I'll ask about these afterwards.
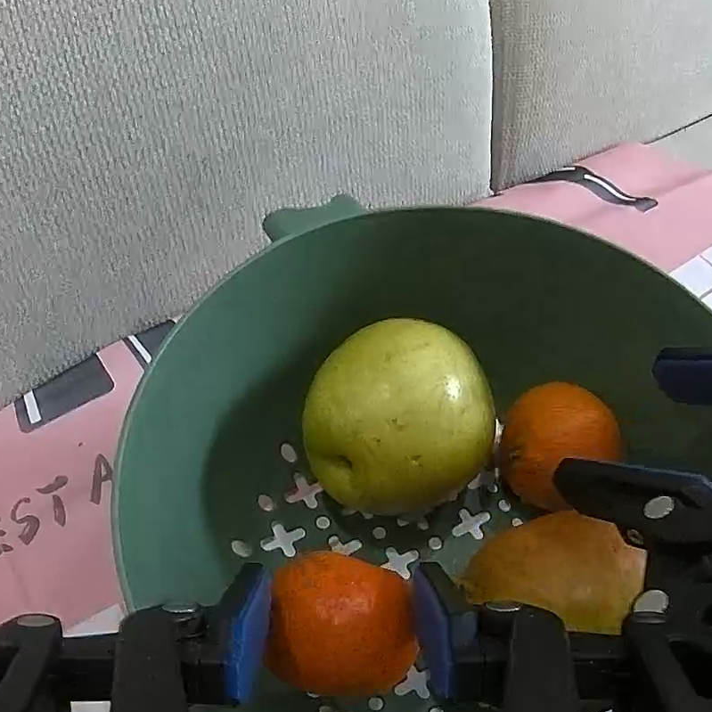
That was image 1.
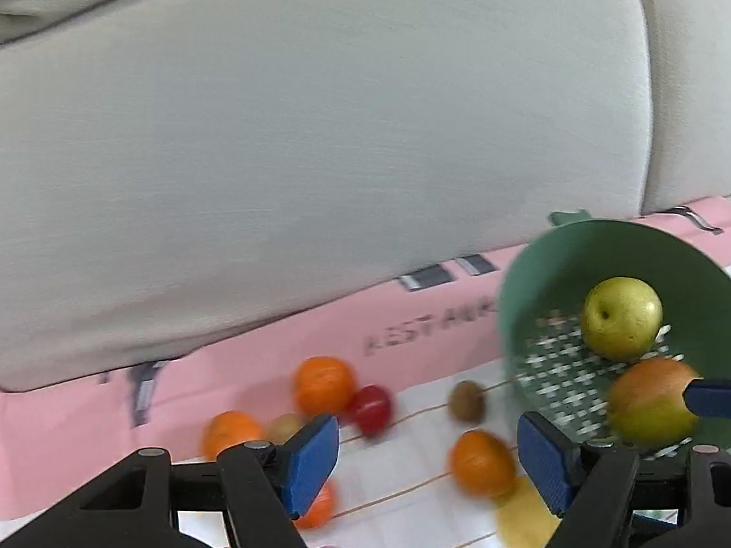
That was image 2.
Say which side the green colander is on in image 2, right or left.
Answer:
Right.
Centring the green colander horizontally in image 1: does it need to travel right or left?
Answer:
Right.
